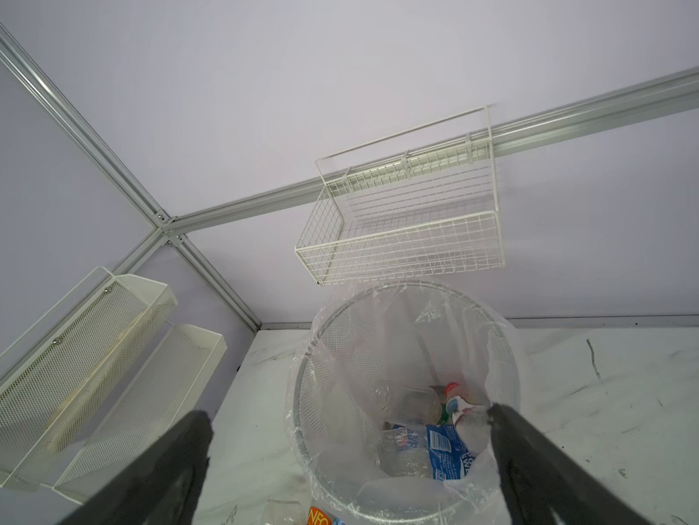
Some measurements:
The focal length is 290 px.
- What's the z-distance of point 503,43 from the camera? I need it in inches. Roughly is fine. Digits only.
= 13
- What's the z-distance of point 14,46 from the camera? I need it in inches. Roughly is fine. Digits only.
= 20
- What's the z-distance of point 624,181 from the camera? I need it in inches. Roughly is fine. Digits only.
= 16
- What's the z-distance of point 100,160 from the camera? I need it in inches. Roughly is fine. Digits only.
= 24
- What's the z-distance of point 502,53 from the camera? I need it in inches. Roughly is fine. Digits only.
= 13
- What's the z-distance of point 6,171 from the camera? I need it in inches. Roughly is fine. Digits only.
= 20
